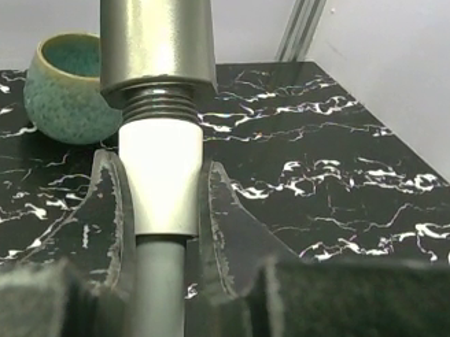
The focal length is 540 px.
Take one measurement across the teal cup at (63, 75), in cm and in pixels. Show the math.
Physical size ≈ 11.4 cm
Endpoints: (52, 37), (83, 145)
Size in pixels = √((83 - 52)² + (145 - 37)²) = 112 px
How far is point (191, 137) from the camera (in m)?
0.135
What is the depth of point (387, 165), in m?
0.640
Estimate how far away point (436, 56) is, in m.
0.646
